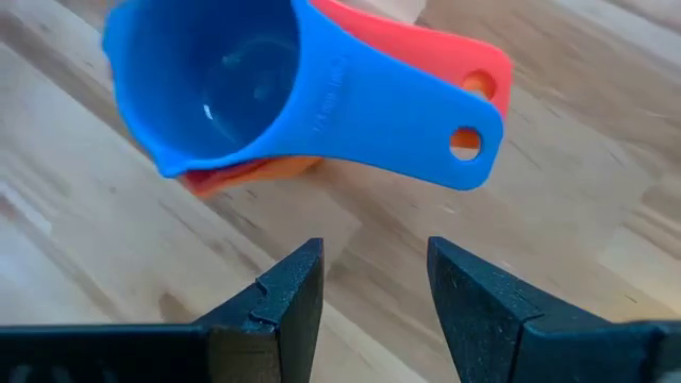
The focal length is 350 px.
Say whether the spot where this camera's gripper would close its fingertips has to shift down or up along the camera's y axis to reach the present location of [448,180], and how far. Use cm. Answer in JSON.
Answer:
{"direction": "up", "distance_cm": 2.2}

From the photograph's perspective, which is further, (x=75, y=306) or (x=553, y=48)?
(x=75, y=306)

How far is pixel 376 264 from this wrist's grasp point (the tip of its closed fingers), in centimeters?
5.9

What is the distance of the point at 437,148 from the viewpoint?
107mm

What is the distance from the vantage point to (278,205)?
179 millimetres

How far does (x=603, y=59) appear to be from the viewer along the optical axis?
138 millimetres

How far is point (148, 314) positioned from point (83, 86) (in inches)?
5.77

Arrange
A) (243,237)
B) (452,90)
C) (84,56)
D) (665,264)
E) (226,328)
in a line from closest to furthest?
(226,328) < (452,90) < (665,264) < (243,237) < (84,56)

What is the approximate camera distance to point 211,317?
0.194 ft

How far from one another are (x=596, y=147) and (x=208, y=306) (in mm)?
205

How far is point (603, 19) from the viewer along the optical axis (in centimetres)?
13.7

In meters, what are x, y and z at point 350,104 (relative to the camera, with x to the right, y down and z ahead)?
(0.001, -0.027, 0.105)

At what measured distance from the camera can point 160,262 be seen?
20.1 cm

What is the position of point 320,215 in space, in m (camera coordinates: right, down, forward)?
(-0.013, 0.011, 0.173)

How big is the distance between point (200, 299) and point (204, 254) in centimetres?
2.6

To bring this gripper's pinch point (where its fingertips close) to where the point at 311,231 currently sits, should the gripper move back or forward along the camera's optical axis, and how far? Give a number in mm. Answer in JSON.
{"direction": "forward", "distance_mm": 65}

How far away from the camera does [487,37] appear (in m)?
0.149

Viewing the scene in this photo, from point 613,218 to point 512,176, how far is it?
0.042 meters

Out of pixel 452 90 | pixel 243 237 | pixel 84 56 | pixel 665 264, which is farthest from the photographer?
pixel 84 56

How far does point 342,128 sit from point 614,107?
114 millimetres

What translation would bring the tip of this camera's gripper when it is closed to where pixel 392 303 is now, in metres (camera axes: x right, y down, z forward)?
(0.011, 0.034, 0.055)

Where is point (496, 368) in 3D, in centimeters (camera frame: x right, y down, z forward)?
(2.9, 3.5, 6.7)

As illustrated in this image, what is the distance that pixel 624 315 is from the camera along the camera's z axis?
139 mm

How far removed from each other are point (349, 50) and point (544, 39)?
0.094 metres

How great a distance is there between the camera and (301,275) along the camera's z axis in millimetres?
76

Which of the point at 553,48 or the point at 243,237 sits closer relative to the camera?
the point at 553,48

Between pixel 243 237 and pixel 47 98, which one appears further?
pixel 47 98
